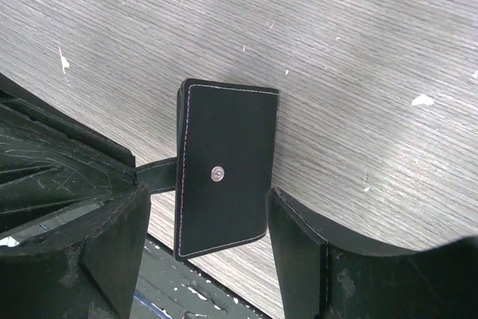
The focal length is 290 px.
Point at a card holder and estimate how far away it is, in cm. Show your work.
Pixel: (226, 112)
Endpoints: (217, 250), (229, 84)
Span in the image = sqrt((229 - 217)**2 + (250 - 84)**2) = 166 px
Physical span ~ 10.1 cm
Depth = focal length * physical span / span in the image = 290 * 10.1 / 166 = 17.6 cm
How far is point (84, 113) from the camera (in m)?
0.261
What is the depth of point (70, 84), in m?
0.261
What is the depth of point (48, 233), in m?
0.085
